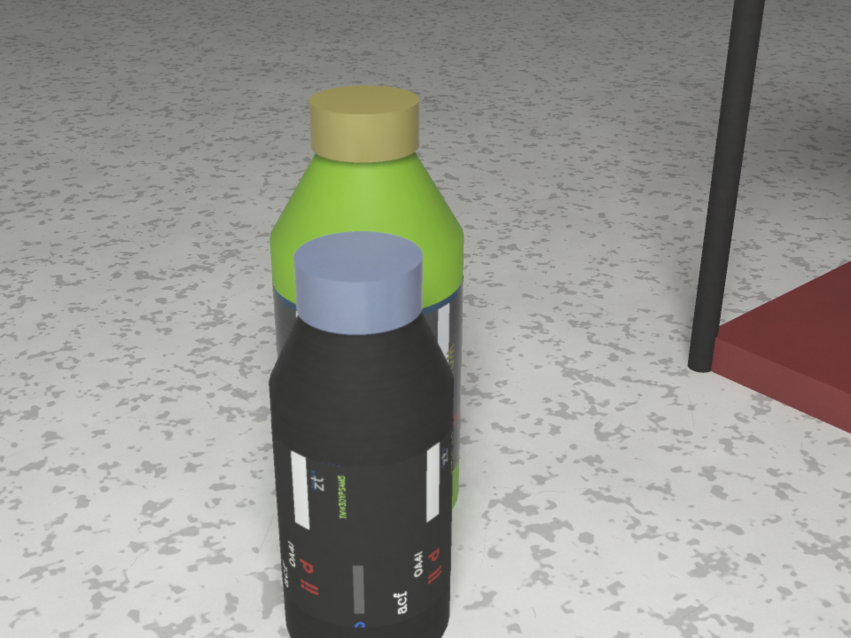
1. Which of the bottle located at (363,446) and the point at (815,602) is at the front, depth-wise?
bottle located at (363,446)
2. Camera distance of the point at (795,309)? Give it in centimeters. Leave out the unit.
44
3. Pick the nearer of the point at (542,132) and the point at (242,478).
point at (242,478)
4. The point at (795,309) is how far from the point at (452,300)? Give it in centimeters. Leave out the unit.
19
5. Estimate the distance from the camera to the point at (106,593). Give it in centimeters. Leave out the unit.
30
6. Work out how far the point at (245,493) is from the camera's viewpoint. Give it in centimeters. Leave out the unit.
35
7. How far away from the viewer does the point at (452,300) sit? Give it in centimeters. Leave out the unit.
30
8. How far apart are the bottle located at (363,446) and the point at (106,593) in real space, point to point? Give it in centimeters. Leave out the unit.
11
